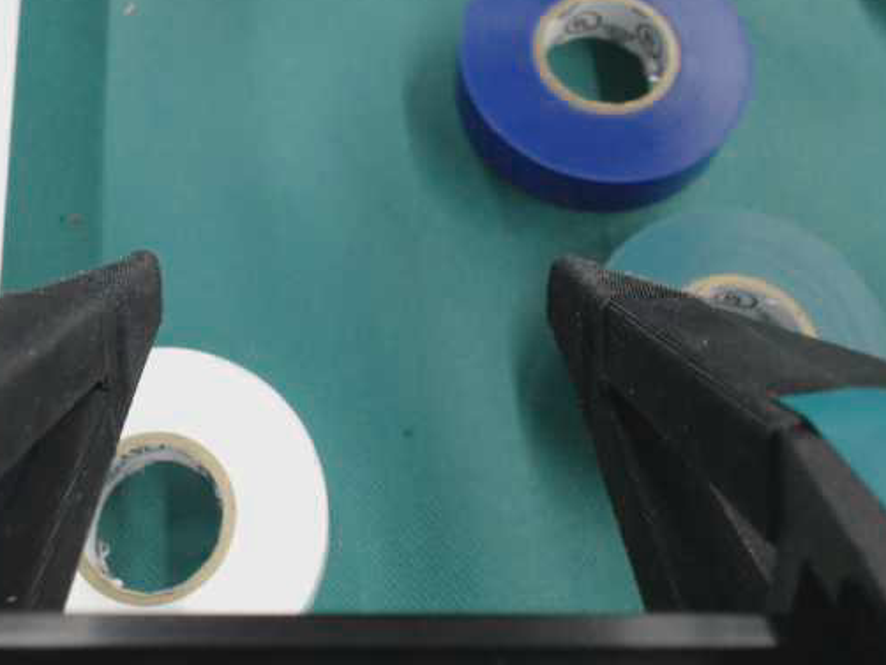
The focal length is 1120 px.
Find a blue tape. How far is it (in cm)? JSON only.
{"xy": [586, 154], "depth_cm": 27.5}
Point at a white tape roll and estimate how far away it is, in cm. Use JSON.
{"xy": [203, 413], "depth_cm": 24.9}
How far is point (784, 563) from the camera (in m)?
0.093
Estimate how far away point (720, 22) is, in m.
0.290
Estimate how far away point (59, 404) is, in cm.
12.8
